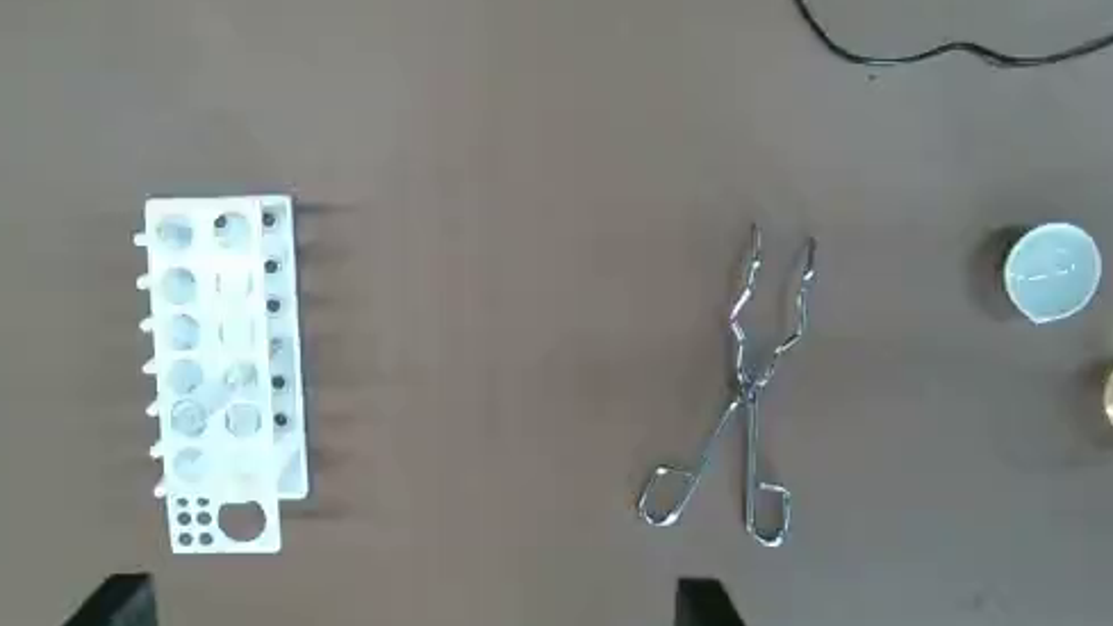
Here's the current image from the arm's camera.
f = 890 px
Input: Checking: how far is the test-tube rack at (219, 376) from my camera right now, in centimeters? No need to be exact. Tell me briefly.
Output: In camera coordinates, the test-tube rack at (219, 376) has a depth of 54 cm.
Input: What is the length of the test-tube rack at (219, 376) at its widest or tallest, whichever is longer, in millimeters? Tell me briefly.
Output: Tip to tip, the test-tube rack at (219, 376) measures about 219 mm.
